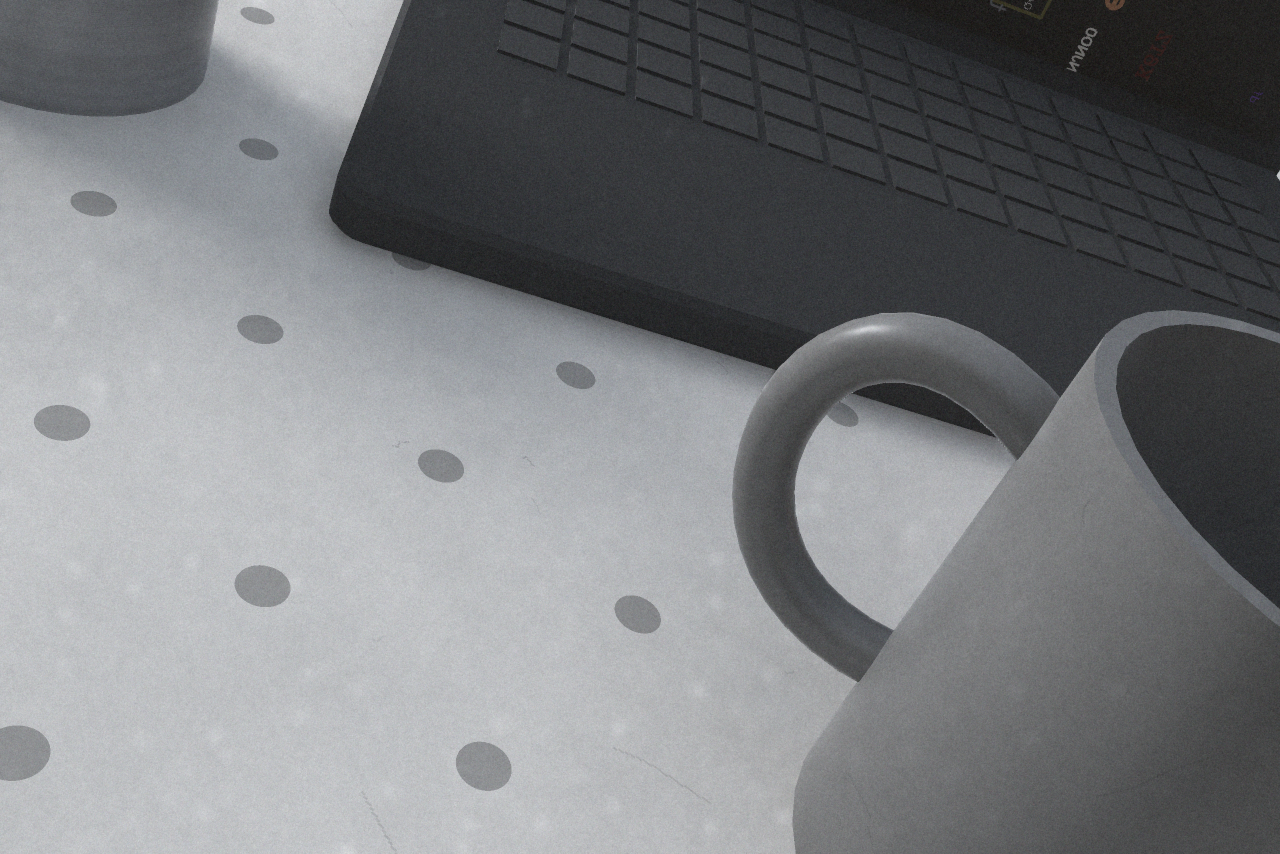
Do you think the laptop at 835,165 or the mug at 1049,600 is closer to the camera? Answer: the mug
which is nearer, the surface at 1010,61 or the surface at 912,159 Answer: the surface at 912,159
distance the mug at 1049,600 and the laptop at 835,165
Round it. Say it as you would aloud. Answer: twenty-three centimetres
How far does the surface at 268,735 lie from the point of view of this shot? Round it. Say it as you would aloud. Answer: nineteen centimetres
